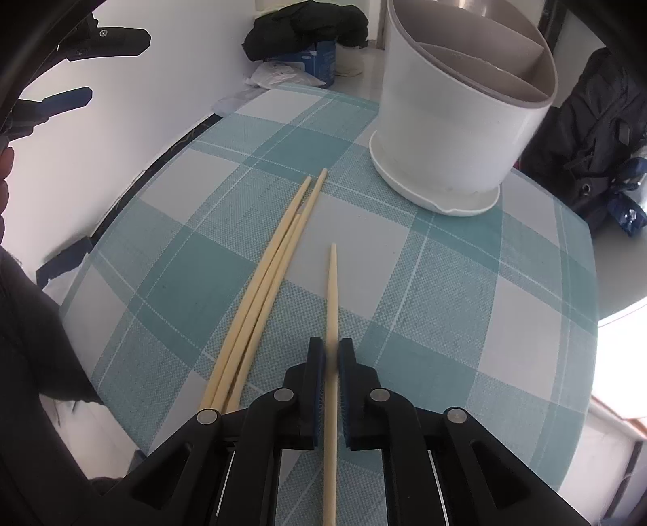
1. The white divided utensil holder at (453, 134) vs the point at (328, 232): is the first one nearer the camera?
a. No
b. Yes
b.
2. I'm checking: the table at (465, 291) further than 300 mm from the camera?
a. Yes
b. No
b.
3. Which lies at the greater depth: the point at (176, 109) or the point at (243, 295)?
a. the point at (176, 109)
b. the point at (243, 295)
a.
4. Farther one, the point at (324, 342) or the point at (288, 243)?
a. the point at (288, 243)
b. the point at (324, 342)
a.
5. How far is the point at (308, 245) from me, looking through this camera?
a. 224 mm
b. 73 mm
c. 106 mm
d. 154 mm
d.
